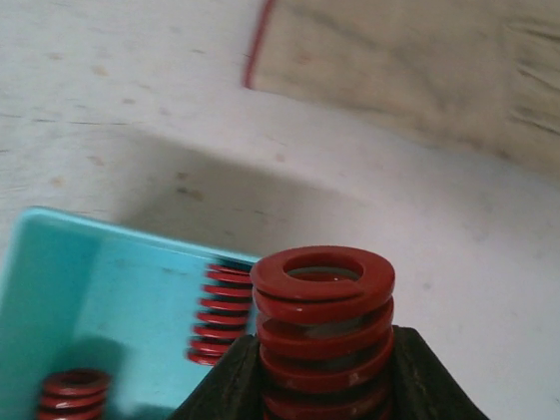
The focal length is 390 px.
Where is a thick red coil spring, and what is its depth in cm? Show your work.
Pixel: (322, 297)
Endpoints: (260, 351), (390, 351)
Size in pixels = 390 - 260 = 130 px
Actual size ≈ 2.8 cm
Distance = focal length × actual size / size in pixels = 390 × 2.8 / 130 = 8.4 cm
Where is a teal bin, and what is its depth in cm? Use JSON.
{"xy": [98, 294], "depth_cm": 21.5}
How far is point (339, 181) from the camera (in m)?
0.247
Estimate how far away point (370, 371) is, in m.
0.078
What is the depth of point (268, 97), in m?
0.242
